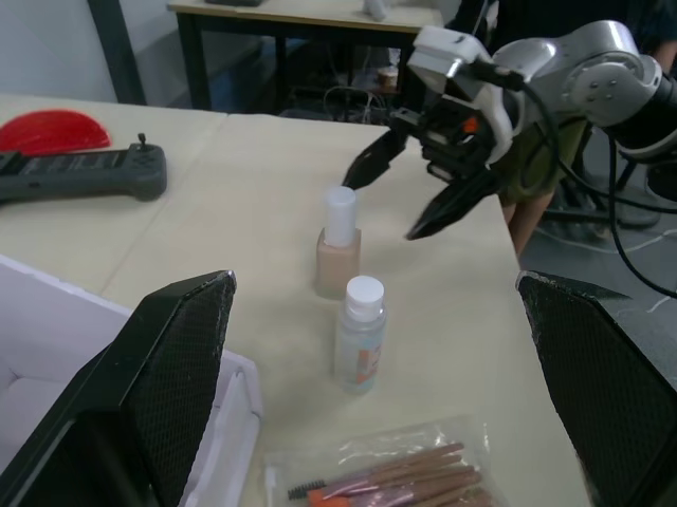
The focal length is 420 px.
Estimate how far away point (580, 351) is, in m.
0.077
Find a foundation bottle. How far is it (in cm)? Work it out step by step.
Position in the image: (340, 240)
Edges: (318, 242), (360, 244)
Apparent size = √((360 - 318)² + (244 - 242)²) = 42 px
Actual size ≈ 3.6 cm
Depth = focal length · actual size / apparent size = 420 · 3.6 / 42 = 36.0 cm
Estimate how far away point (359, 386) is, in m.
0.303
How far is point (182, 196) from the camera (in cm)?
49.4
